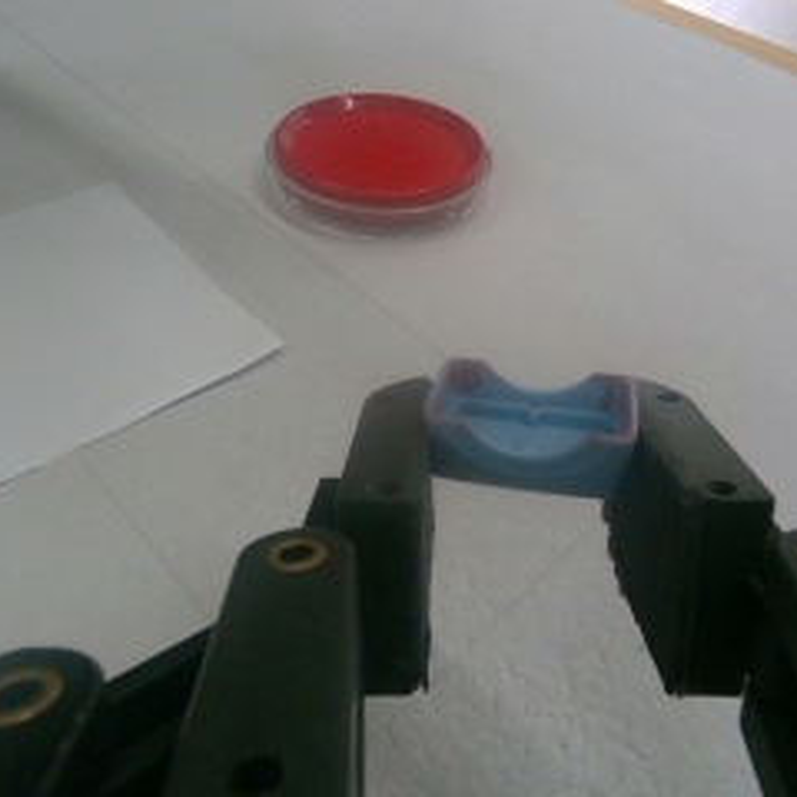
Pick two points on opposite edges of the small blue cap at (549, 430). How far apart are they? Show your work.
Actual size ≈ 2.3 cm
Opposite edges: (428, 417), (636, 440)
Apparent size = √((636 - 428)² + (440 - 417)²) = 209 px
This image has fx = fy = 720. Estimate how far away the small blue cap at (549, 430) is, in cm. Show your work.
Distance from the camera = focal length · actual size / apparent size = 720 · 2.3 / 209 = 7.9 cm
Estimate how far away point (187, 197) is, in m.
0.25
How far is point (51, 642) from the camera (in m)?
0.14
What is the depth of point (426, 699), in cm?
13.9
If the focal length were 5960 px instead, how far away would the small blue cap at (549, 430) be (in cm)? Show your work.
Distance from the camera = focal length · actual size / apparent size = 5960 · 2.3 / 209 = 65.6 cm
